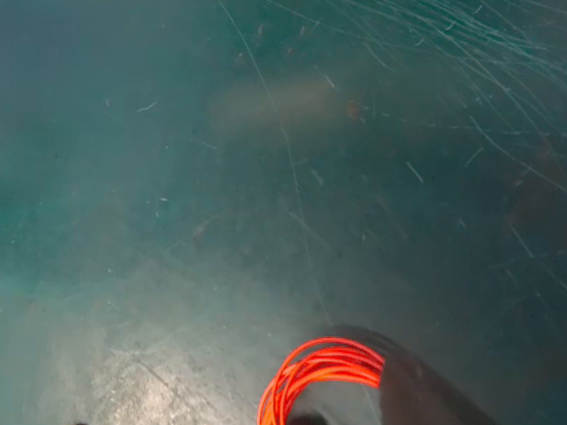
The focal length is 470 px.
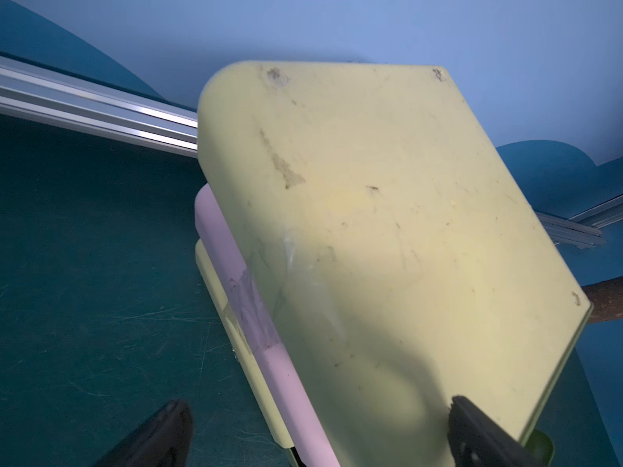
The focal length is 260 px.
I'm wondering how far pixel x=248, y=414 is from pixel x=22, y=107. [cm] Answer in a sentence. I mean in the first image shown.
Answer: That's roughly 22.9cm.
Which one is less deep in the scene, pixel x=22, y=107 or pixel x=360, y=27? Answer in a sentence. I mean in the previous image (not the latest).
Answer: The nearer one is pixel x=360, y=27.
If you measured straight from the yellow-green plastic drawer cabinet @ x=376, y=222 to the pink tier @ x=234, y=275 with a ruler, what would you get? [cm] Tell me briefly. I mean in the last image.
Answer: About 10.1cm apart.
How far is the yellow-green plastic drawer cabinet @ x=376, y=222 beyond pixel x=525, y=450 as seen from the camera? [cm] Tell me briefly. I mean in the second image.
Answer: Around 5.5cm, I think.
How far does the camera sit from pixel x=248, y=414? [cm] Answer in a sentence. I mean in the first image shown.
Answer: That's 21.4cm.
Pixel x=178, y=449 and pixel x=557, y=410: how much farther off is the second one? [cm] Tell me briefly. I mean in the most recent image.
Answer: Approximately 33.6cm.
